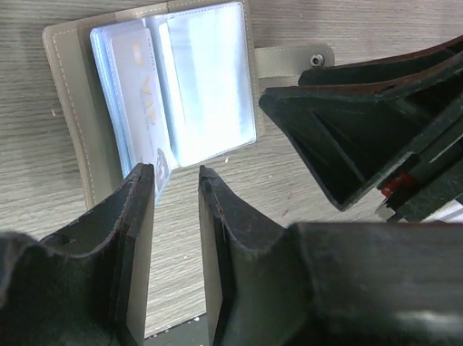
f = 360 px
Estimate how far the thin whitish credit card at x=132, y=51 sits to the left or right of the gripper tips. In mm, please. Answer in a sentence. The left/right gap between the gripper fingers and the thin whitish credit card at x=132, y=51 measures 22 mm left.
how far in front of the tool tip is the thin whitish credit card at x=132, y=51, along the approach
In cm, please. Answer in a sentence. Moving straight along its axis, the tool tip reaches the level of the thin whitish credit card at x=132, y=51 after 6.5 cm.
